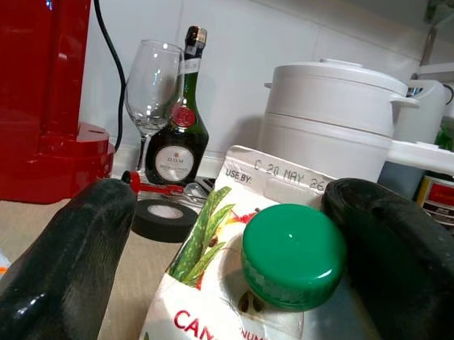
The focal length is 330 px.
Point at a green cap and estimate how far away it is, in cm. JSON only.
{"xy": [293, 246], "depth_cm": 7.8}
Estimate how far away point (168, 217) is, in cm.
32.7
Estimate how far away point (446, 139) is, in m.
0.58
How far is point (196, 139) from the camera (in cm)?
49.6
